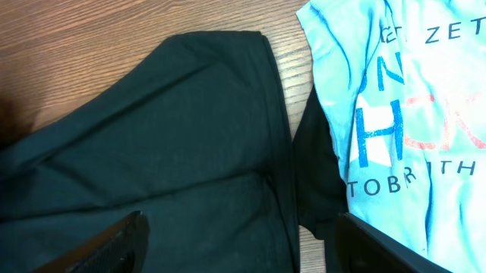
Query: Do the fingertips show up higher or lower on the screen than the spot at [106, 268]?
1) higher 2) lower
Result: 1
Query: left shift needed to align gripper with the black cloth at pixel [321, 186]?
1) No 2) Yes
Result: 1
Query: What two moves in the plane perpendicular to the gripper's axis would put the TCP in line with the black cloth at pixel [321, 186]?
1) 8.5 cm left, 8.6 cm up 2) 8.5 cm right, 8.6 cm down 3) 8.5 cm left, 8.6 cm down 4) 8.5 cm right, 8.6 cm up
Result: 2
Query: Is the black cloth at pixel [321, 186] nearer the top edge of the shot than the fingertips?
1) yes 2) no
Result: 1
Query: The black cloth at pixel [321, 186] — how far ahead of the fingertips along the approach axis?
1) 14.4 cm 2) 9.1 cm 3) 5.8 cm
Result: 1
